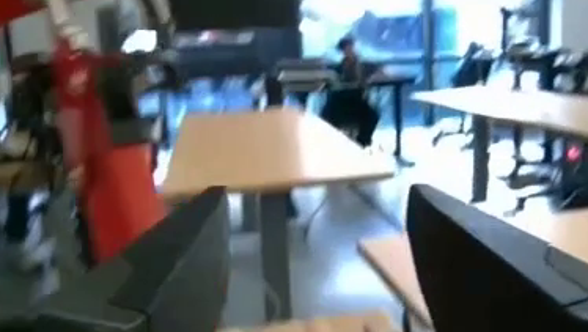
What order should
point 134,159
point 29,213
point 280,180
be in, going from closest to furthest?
point 134,159 < point 280,180 < point 29,213

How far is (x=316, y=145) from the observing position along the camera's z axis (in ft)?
7.734

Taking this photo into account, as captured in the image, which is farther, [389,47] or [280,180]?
[389,47]

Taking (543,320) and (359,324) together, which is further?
(359,324)

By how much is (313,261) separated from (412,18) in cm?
281.1

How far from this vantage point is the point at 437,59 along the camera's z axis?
4.658 metres

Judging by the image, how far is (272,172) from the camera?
189.1cm

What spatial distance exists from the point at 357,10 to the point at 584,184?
2396mm

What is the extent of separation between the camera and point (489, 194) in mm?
3338

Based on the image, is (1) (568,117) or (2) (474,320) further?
(1) (568,117)

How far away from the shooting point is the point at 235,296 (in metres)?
2.341

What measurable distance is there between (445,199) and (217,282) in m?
0.044

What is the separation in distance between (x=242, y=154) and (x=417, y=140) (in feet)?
8.878

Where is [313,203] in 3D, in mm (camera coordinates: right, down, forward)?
(135, 257, 3587)

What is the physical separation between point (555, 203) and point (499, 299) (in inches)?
134.00

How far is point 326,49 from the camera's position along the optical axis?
447.6cm

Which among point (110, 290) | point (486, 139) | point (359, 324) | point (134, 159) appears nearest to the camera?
point (110, 290)

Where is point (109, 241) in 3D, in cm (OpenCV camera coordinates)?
(-15.3, 6.2, 42.6)

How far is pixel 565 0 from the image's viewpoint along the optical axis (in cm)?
442.7

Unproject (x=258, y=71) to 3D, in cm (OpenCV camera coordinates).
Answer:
(-26.9, -71.5, 380.3)

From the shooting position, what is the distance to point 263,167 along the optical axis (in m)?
1.984

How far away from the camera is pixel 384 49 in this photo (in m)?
4.567

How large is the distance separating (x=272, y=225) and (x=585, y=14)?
12.787ft
